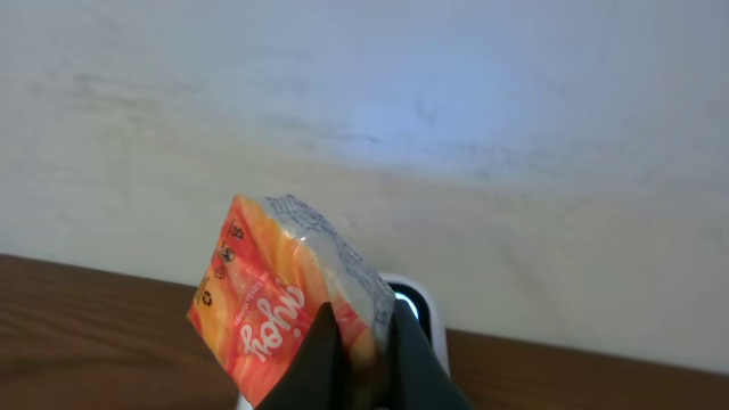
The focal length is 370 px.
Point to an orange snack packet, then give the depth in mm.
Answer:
[268, 313], 99 mm

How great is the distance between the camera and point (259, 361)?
101 mm

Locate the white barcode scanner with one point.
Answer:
(416, 309)

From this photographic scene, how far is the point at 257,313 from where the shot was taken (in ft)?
0.333

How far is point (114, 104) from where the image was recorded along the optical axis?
0.234 meters

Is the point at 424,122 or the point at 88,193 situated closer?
the point at 424,122

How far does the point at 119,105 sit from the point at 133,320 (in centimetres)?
14.7

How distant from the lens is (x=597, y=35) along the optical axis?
0.587 ft

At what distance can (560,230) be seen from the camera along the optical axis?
230 mm

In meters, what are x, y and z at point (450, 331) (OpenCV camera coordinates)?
(0.067, 0.096, 0.275)

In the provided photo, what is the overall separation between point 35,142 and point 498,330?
0.360 m

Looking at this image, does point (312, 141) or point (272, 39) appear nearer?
point (272, 39)

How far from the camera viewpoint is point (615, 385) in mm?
247

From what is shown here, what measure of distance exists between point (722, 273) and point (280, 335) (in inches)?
10.85

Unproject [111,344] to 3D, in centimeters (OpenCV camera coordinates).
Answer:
(-16.4, 9.3, 24.0)

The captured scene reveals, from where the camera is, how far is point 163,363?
0.231m

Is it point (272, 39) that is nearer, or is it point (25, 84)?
point (272, 39)

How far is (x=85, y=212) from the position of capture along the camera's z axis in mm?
281
